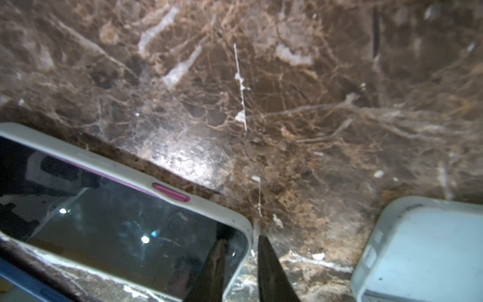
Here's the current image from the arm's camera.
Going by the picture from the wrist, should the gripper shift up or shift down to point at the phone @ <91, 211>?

Up

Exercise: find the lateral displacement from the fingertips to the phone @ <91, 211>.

86 millimeters to the left

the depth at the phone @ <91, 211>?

98 millimeters

